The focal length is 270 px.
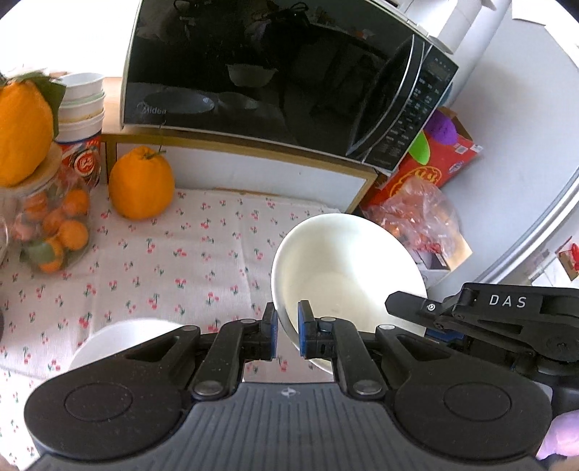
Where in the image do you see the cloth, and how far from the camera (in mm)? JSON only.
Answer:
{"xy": [163, 261], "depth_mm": 313}

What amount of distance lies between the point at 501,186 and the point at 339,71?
0.58 metres

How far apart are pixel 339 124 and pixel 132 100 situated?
28.5 centimetres

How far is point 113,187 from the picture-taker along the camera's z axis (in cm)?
29.1

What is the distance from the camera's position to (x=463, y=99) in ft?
2.06

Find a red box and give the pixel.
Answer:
[434,163]

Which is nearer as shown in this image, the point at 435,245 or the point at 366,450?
the point at 366,450

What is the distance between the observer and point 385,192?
671 mm

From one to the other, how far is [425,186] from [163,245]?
61.3 cm

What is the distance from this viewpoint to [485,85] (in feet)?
1.77

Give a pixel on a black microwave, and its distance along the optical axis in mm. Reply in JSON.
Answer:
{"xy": [275, 72], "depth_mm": 282}

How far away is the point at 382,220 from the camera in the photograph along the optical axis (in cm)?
65.1

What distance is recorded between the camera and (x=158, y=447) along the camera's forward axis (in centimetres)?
3.7

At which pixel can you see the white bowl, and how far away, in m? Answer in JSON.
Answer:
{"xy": [347, 268], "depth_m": 0.204}

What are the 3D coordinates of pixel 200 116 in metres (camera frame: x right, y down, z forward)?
(-0.110, -0.163, 0.300)

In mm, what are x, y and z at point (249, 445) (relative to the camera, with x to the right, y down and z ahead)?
(-7, 38, 41)

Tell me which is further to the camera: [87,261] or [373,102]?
[373,102]

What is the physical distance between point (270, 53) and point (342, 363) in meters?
0.32

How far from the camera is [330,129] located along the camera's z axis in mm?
364

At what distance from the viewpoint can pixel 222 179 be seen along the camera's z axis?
43.6 centimetres

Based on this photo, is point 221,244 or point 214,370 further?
point 221,244
